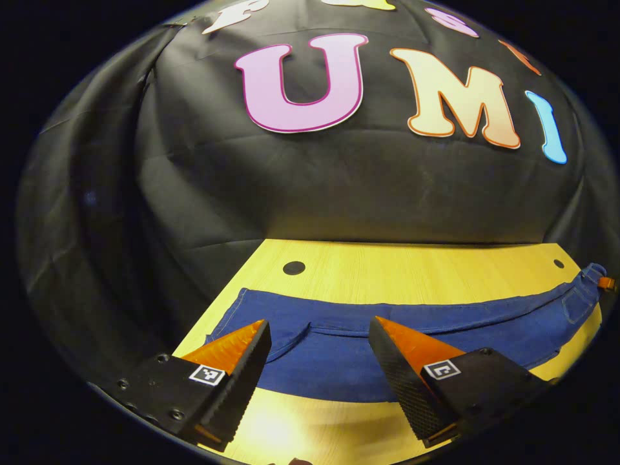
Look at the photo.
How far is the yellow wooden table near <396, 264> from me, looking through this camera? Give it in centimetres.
45.5 centimetres
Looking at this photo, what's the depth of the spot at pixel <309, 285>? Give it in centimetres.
43.6 centimetres
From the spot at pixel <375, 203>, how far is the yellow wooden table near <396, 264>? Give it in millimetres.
174 millimetres
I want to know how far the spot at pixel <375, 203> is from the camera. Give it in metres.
0.476 metres
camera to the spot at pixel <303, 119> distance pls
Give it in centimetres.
38.6 centimetres
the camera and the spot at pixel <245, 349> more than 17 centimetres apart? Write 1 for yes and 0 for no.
0
